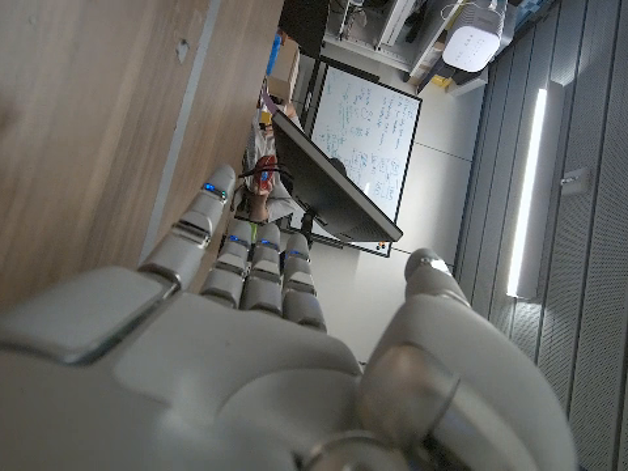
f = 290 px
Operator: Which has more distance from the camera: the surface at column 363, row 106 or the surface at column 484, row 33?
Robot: the surface at column 363, row 106
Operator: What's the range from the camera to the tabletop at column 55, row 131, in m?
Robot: 0.13 m
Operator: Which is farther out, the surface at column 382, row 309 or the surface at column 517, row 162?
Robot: the surface at column 382, row 309
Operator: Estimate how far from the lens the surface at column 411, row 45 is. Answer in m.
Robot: 2.23 m
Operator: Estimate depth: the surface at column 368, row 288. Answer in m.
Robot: 2.41 m
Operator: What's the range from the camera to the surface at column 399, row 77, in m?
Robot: 2.30 m
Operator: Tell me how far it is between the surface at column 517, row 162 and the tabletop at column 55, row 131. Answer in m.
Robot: 2.46 m
